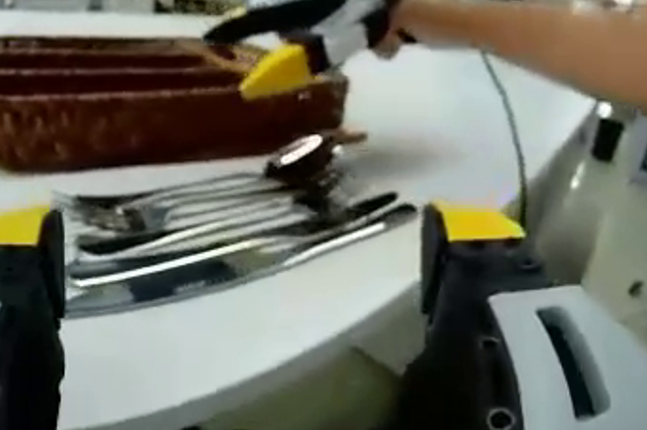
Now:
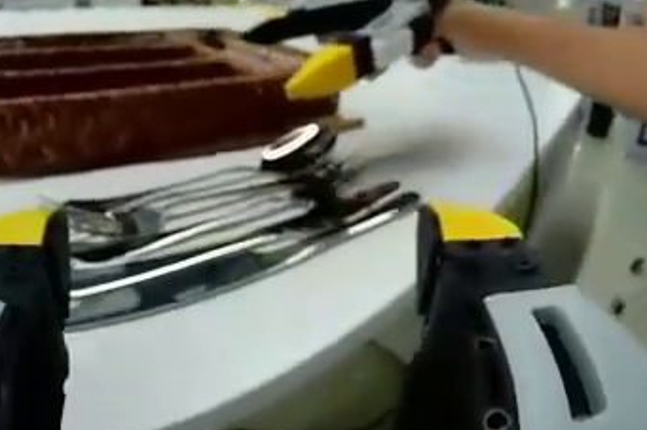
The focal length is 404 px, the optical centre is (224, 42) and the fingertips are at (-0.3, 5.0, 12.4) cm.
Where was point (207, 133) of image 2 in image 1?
[216, 138]
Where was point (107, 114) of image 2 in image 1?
[120, 115]
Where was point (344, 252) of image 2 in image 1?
[339, 257]
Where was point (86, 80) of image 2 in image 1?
[100, 82]
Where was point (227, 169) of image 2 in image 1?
[233, 174]
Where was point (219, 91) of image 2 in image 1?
[229, 99]
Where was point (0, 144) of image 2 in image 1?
[15, 140]
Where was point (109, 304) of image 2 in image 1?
[109, 295]
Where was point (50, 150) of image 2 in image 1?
[63, 147]
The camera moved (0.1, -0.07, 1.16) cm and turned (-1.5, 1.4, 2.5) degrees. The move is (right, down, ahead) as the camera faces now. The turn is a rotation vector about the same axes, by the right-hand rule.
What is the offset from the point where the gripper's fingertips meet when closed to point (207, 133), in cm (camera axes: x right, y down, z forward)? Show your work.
Match in image 1: (216, 138)
Lens distortion: small
With the camera's turn undone = (216, 138) rotated by (1.5, -1.4, -2.5) degrees = (210, 127)
Disparity in y = 127 - 133 = -6 px, too small to triangulate
Estimated depth: about 30.7 cm
Right of the camera = (x - centre x) * depth / focal length = (207 - 224) * 30.7 / 404 = -1.3 cm
Down from the camera = (y - centre y) * depth / focal length = (133 - 42) * 30.7 / 404 = 6.9 cm
From the fingertips = (right, down, depth) - fingertips = (-1.3, 6.9, 30.7) - (-0.3, 5.0, 12.4) = (-1.0, 1.9, 18.3) cm
Between the fingers? no
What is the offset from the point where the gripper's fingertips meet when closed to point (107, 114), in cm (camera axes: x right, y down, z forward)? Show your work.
Match in image 1: (120, 115)
Lens distortion: small
With the camera's turn undone = (120, 115) rotated by (1.5, -1.4, -2.5) degrees = (113, 109)
Disparity in x = 113 - 107 = 6 px, too small to triangulate
Estimated depth: about 26.1 cm
Right of the camera: about -7.9 cm
Down from the camera: about 4.9 cm
From the fingertips = (right, down, depth) - fingertips = (-7.9, 4.9, 26.1) - (-0.3, 5.0, 12.4) = (-7.6, -0.1, 13.7) cm
Between the fingers? no
